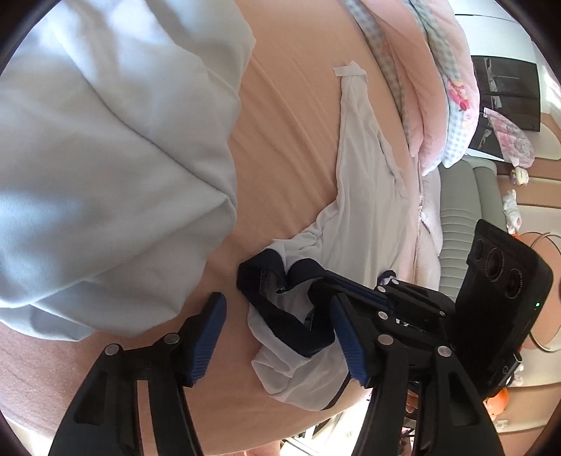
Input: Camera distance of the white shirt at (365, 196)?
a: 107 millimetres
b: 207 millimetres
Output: b
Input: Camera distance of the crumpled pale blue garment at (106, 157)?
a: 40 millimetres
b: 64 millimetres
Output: a
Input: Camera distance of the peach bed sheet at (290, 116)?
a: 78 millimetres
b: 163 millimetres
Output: b
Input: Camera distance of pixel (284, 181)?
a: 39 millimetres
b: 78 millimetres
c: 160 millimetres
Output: c
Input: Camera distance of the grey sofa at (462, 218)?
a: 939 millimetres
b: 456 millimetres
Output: a
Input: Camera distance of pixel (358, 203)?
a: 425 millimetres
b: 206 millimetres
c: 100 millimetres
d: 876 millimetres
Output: b
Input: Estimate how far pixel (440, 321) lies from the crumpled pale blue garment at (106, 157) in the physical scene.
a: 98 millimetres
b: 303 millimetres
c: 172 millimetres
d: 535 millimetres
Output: c
